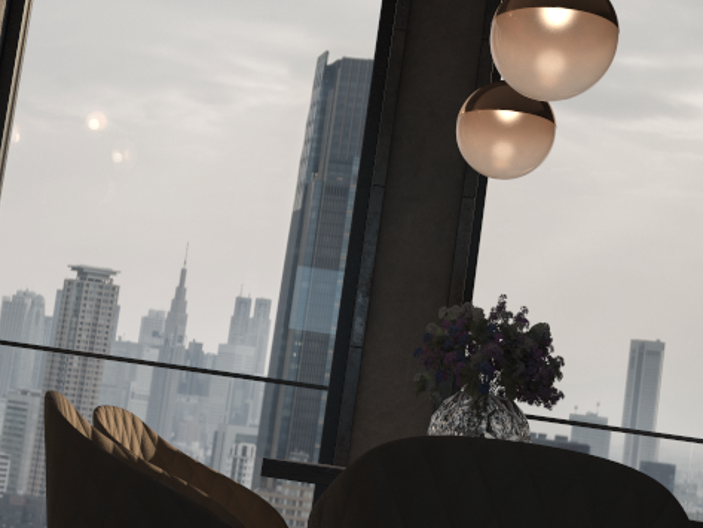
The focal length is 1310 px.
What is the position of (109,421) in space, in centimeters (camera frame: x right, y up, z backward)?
(-56, -37, -301)

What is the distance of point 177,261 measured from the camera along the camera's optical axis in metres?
5.11

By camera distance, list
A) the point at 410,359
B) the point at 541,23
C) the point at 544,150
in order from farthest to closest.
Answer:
the point at 410,359 > the point at 544,150 > the point at 541,23

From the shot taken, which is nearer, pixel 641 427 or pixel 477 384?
pixel 477 384

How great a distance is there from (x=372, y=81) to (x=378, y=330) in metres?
1.03

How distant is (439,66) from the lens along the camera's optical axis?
16.3 ft

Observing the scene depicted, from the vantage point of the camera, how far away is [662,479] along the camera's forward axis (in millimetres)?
5017

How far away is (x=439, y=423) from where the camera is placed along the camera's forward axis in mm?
2728

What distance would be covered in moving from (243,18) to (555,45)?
9.83 feet

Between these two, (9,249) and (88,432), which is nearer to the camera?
(88,432)

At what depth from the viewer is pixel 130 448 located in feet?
10.3

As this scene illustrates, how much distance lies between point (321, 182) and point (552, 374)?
2.57m

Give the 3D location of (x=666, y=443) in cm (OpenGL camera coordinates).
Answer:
(119, -68, -504)

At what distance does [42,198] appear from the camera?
5.15m

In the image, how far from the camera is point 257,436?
5017 millimetres

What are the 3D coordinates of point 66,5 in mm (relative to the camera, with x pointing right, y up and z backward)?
(-1150, 1041, -5264)

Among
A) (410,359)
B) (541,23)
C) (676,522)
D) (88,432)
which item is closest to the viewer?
(676,522)

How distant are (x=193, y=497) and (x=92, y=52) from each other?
2974 mm

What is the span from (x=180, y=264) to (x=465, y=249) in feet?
3.67

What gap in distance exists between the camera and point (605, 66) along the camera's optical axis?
2500 millimetres

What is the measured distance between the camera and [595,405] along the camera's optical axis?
5056 millimetres

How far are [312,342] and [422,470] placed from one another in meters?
3.45
